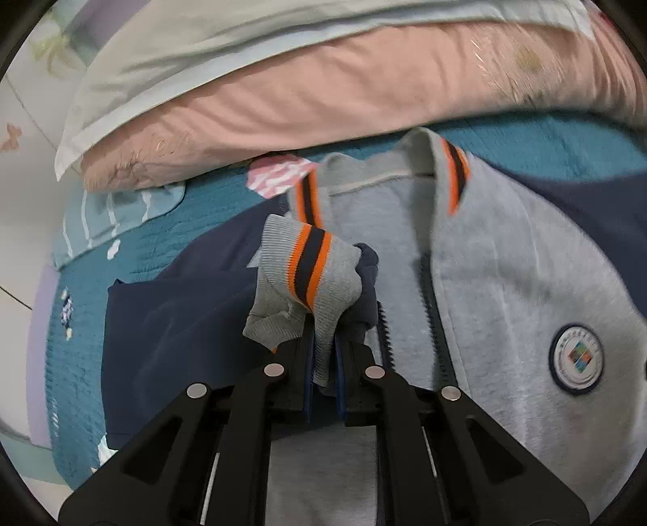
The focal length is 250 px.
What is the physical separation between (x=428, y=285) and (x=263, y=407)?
117 millimetres

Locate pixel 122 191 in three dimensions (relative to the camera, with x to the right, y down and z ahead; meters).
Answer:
(-0.312, -0.111, 0.278)

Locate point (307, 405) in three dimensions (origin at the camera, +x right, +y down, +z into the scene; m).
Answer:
(-0.005, 0.044, 0.068)

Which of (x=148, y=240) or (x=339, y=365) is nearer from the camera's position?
(x=339, y=365)

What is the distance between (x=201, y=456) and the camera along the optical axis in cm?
4.8

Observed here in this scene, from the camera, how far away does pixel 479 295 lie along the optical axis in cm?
12.3

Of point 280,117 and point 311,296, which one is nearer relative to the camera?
point 311,296

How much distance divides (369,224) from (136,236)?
0.339m

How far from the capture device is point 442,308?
12.8 cm

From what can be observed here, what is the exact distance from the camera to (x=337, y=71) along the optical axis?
17.9 centimetres

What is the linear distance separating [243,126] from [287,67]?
7.5 centimetres

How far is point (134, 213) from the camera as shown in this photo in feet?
1.004

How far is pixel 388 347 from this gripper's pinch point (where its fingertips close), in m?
0.039

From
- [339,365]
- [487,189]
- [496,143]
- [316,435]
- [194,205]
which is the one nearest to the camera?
[339,365]

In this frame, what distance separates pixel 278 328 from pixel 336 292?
0.148 feet

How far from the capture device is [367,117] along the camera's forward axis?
0.207 meters

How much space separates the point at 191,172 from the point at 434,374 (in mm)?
321

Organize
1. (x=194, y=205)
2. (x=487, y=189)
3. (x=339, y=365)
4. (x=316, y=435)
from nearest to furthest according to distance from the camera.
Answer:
1. (x=339, y=365)
2. (x=316, y=435)
3. (x=487, y=189)
4. (x=194, y=205)

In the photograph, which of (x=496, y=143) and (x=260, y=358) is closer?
(x=260, y=358)

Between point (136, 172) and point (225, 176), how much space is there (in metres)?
0.133

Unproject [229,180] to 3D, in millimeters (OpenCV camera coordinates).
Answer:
(-112, -98, 269)

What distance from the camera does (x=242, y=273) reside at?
18.7 cm

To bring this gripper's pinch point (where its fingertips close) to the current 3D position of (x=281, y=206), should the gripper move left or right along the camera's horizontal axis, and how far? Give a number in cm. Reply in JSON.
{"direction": "left", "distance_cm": 3.6}

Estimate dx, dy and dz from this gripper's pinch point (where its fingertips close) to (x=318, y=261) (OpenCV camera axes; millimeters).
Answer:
(-2, -36, -11)

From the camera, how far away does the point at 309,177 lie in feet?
0.659

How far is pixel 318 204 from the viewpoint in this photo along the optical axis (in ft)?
0.623

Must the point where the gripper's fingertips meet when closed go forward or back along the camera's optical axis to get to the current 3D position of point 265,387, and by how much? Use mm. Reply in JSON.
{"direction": "back", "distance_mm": 60}
